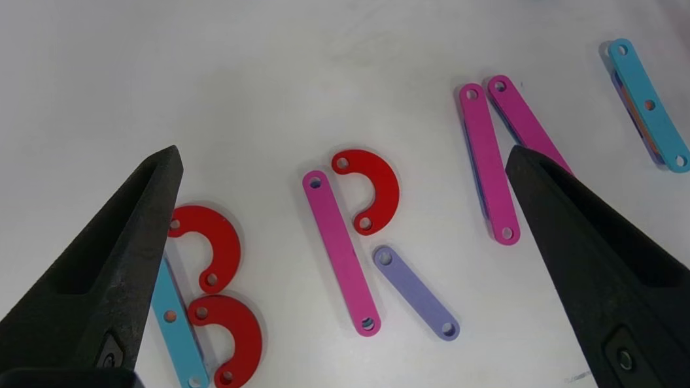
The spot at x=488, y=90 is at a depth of 35 cm.
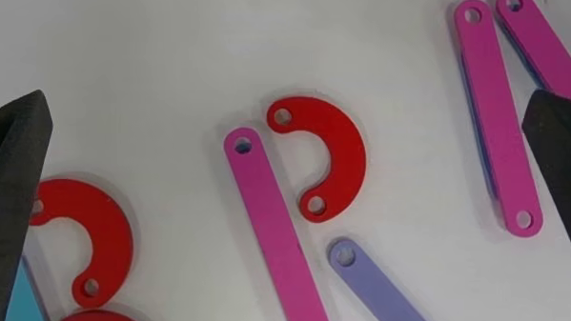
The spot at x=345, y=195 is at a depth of 33 cm.
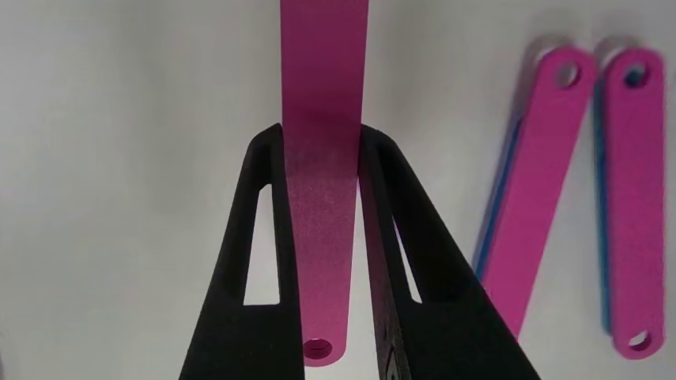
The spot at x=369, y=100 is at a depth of 18 cm.
